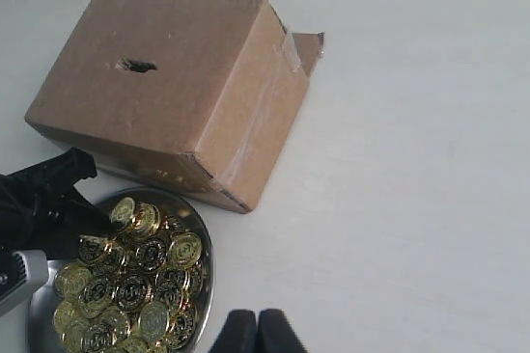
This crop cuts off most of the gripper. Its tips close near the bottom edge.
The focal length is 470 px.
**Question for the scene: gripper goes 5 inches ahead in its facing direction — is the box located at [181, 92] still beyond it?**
yes

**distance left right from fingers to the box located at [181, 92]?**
2.0 inches to the left

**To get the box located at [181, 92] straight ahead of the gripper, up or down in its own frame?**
up

